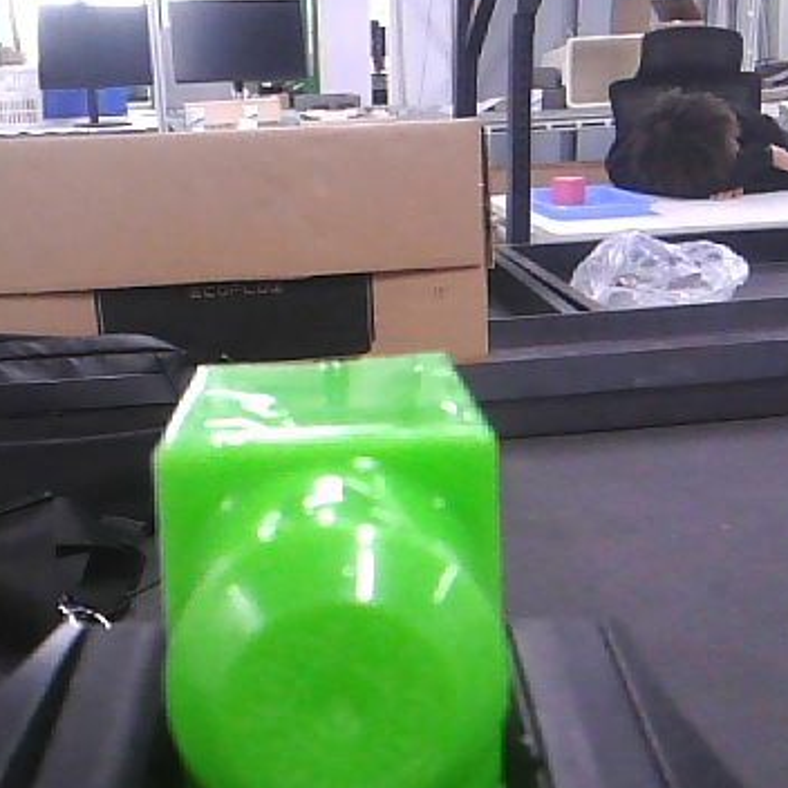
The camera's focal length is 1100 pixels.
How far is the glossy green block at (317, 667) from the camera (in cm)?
8.6
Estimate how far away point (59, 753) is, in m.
0.085
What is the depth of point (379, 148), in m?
0.938
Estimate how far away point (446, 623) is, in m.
0.084
